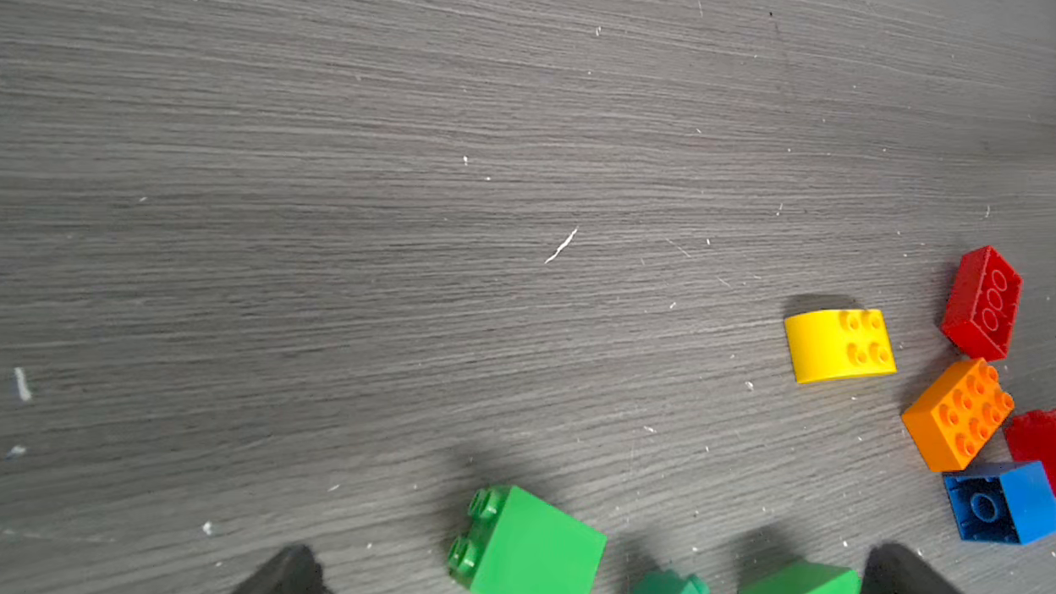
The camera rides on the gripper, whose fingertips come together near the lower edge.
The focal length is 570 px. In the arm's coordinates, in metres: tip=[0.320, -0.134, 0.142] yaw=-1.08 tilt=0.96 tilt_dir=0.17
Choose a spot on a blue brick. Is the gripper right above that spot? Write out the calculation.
Blue brick: pixel (1003, 503)
Going straight down, the gripper lands at: (439, 556)
Error right in the picture ≈ 0.280 m
Error up in the picture ≈ 0.019 m
Picture right, in the arm's axes = (cos(yaw), sin(yaw)) = (cos(-1.08), sin(-1.08)) = (0.471, -0.882)
Picture up, in the arm's axes = (-sin(yaw), cos(yaw)) = (0.882, 0.471)
Move = error right * picture right + error up * picture up = 0.280 * (0.471, -0.882) + 0.019 * (0.882, 0.471) = (0.149, -0.238) m
New position = tip + move = (0.320, -0.134) + (0.149, -0.238) = (0.469, -0.372) m
Distance to move = sqrt(0.149^2 + (-0.238)^2) = 0.281 m
Lined up (within 0.02 m)? 0.281 >= 0.02, so no
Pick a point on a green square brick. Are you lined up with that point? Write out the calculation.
Green square brick: pixel (525, 559)
Going straight down, the gripper lands at: (439, 556)
Error right in the picture ≈ 0.023 m
Error up in the picture ≈ -0.001 m
Picture right, in the arm's axes = (cos(yaw), sin(yaw)) = (cos(-1.08), sin(-1.08)) = (0.471, -0.882)
Picture up, in the arm's axes = (-sin(yaw), cos(yaw)) = (0.882, 0.471)
Move = error right * picture right + error up * picture up = 0.023 * (0.471, -0.882) + (-0.001) * (0.882, 0.471) = (0.010, -0.021) m
New position = tip + move = (0.320, -0.134) + (0.010, -0.021) = (0.330, -0.155) m
Distance to move = sqrt(0.010^2 + (-0.021)^2) = 0.023 m
Lined up (within 0.02 m)? 0.023 >= 0.02, so no
